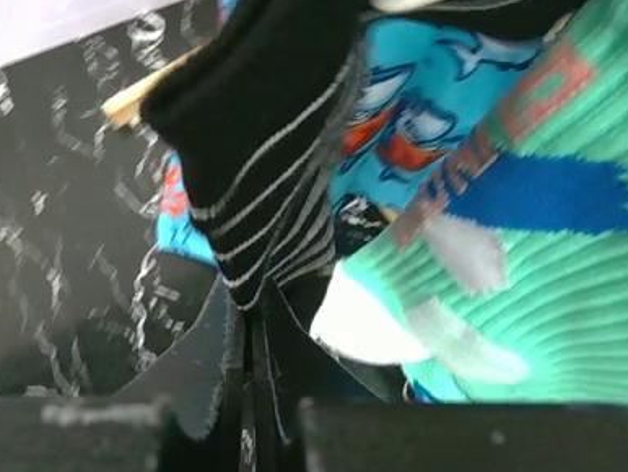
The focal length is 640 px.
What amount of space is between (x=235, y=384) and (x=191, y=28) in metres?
0.494

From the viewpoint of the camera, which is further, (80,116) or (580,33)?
(80,116)

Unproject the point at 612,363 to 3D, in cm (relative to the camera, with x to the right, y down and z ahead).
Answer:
(6.5, 2.8, 14.7)

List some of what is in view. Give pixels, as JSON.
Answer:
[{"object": "dark striped sock", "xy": [266, 160]}]

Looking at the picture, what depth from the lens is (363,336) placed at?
0.832 feet

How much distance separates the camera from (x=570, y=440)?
3.4 cm

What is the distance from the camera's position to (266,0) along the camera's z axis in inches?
2.84

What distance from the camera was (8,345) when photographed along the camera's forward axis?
451 mm

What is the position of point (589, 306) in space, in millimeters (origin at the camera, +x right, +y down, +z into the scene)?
(57, 15, 139)

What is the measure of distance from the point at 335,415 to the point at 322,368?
0.058 m

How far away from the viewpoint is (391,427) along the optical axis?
34 millimetres

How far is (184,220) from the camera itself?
47.5 centimetres

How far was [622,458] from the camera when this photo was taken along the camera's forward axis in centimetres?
3.4

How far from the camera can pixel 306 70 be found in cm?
8.2

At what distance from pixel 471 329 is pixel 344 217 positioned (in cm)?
30.3

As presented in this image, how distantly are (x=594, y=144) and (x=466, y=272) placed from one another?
0.065m

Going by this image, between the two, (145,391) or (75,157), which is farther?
(75,157)

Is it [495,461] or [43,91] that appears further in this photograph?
[43,91]
